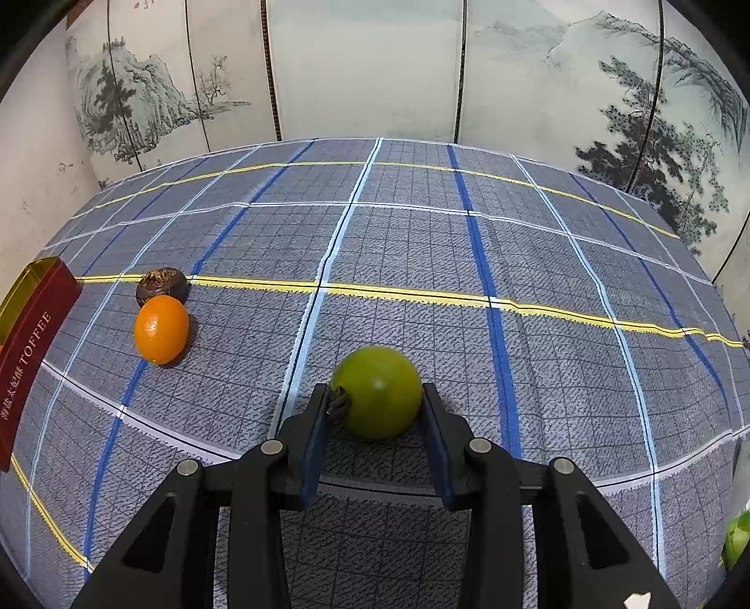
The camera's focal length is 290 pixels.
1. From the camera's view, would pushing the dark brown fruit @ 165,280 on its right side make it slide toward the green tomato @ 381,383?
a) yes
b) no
b
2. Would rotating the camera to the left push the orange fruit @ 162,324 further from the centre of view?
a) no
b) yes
a
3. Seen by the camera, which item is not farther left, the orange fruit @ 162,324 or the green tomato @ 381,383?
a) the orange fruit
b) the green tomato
b
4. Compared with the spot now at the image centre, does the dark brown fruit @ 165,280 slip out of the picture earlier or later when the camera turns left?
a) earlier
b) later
b
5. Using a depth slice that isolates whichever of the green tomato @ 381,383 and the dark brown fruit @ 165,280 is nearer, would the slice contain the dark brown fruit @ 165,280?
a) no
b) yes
a
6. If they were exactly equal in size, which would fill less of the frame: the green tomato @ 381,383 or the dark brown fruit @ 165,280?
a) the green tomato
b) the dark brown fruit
b
